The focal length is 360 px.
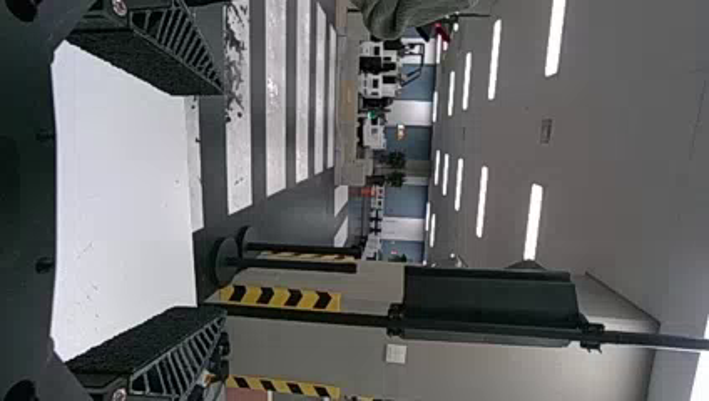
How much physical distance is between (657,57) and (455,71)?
778.3 cm

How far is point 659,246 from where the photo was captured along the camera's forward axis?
2145 mm

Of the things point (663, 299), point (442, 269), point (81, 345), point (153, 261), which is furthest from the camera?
point (663, 299)

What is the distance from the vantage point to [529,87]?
442.3 centimetres

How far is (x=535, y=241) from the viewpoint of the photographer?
12.984ft

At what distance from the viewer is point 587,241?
9.601ft

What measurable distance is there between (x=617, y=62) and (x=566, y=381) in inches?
89.46

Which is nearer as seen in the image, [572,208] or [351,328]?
[351,328]

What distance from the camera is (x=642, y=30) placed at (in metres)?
2.41

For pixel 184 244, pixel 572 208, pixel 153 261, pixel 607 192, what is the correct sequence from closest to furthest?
pixel 153 261
pixel 184 244
pixel 607 192
pixel 572 208

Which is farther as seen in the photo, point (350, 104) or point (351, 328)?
point (350, 104)

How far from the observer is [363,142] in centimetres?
925.2

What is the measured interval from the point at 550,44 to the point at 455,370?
340.4 centimetres

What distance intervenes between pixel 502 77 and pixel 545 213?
2.73m

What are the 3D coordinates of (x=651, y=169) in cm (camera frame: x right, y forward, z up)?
(182.3, 225.4, 18.4)

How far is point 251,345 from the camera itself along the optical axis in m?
2.40

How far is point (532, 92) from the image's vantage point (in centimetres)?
428.9

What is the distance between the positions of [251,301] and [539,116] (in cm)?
358.3

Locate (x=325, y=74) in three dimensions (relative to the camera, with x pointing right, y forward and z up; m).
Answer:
(-0.510, 5.295, 1.822)

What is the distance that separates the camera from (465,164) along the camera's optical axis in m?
8.01

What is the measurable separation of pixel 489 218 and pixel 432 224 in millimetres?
7106

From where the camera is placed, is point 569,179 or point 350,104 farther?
point 350,104

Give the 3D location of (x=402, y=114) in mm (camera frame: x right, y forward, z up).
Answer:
(1556, 13495, 3143)
